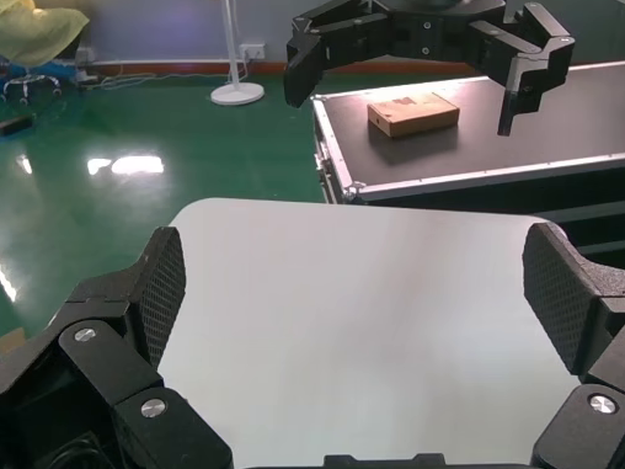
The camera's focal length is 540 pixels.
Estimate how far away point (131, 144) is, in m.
2.95
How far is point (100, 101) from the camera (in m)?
3.45
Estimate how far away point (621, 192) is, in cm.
148.8
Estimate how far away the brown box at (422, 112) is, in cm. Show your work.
Real size ≈ 26.6 cm
Endpoints: (372, 122), (456, 106)
Size in pixels = sqrt((456 - 372)^2 + (122 - 106)^2) = 86 px
Depth = focal length * real size / size in pixels = 540 * 26.6 / 86 = 167.0 cm
